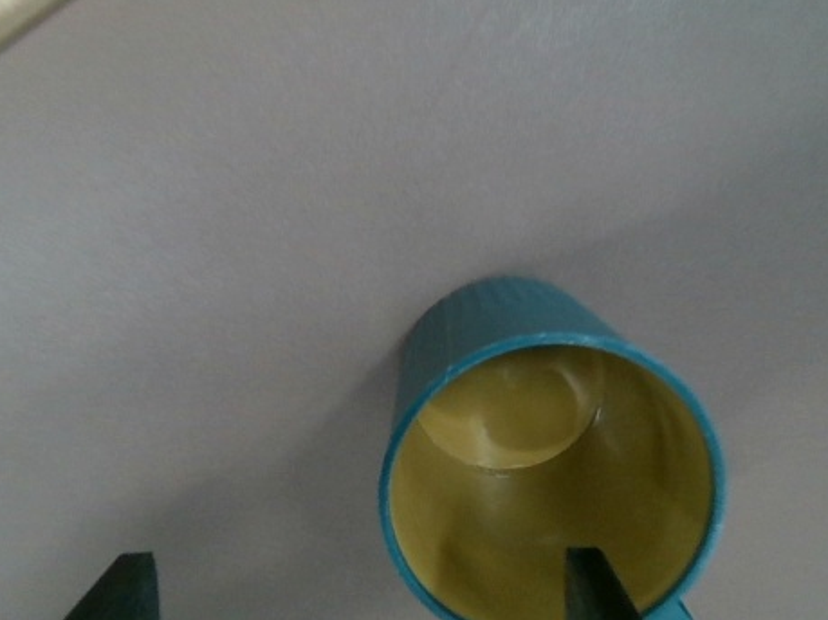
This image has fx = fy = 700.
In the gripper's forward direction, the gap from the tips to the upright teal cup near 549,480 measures 0.079 m.
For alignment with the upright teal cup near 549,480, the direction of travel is right.
